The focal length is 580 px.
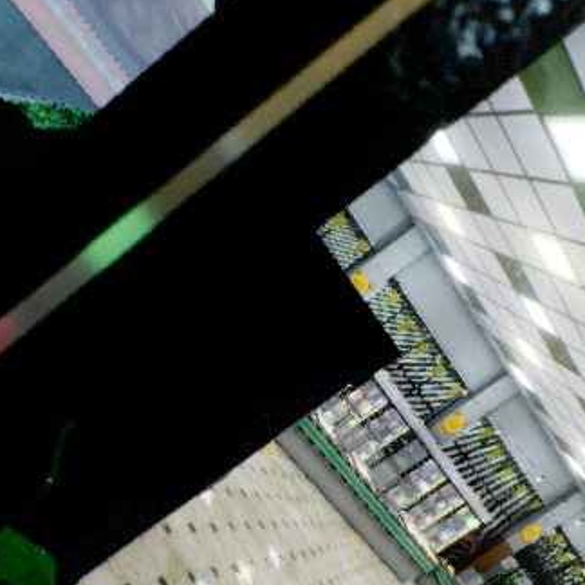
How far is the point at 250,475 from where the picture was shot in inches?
290

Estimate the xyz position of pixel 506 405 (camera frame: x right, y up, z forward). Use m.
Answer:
(6.16, -3.34, 16.51)

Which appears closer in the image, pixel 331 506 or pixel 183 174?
pixel 183 174

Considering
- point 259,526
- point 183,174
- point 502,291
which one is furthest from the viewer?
point 502,291

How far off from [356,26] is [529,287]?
408 inches

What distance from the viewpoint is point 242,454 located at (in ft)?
8.95

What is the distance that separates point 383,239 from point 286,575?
32.6ft

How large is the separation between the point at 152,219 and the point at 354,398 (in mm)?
14691

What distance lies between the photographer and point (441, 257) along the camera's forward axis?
561 inches

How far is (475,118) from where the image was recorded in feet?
25.1

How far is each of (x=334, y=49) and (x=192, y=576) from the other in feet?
15.8

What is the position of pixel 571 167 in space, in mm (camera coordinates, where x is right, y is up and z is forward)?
(2878, 1244, 6273)

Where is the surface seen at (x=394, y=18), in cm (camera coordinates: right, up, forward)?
(4, 10, 23)

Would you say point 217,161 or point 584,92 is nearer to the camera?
point 217,161

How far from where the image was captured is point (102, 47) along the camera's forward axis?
66.8 feet

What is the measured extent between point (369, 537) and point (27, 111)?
9.20m

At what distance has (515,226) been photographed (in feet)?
28.5

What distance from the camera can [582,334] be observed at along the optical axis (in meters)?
8.99

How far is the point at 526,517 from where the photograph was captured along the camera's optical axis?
17.8m

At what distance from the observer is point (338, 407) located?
14569 mm

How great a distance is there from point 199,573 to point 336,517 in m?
6.05

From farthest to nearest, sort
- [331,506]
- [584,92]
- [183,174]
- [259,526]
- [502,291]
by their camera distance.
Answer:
[502,291], [331,506], [259,526], [584,92], [183,174]
